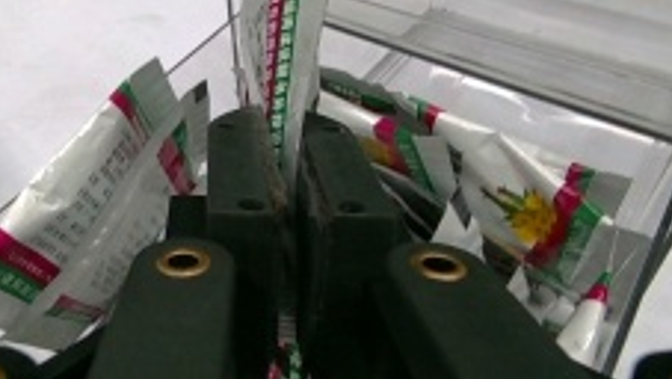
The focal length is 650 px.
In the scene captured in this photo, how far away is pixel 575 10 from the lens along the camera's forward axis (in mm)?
368

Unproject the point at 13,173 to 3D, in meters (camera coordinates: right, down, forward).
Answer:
(-0.167, -0.008, 0.311)

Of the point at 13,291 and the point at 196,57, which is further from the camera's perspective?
the point at 196,57

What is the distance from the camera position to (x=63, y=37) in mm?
394

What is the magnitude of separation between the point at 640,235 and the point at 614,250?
0.01 meters

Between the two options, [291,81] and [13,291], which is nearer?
[291,81]

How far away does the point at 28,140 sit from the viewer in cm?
32.8

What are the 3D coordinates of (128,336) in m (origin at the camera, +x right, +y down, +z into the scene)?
(-0.020, 0.014, 0.060)

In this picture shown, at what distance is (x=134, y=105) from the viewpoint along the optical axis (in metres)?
0.17

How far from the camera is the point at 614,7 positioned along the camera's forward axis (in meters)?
0.36

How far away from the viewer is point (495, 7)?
1.286 feet

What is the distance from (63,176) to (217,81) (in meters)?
0.08

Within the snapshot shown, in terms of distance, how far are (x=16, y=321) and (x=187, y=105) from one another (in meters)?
0.07

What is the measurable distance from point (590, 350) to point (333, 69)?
12.7 centimetres

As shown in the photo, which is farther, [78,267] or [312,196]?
[78,267]

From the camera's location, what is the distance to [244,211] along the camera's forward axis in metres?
0.08

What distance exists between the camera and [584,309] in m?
0.13

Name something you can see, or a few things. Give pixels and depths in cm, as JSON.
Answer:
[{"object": "upright sachet", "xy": [285, 10], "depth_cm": 10.8}]
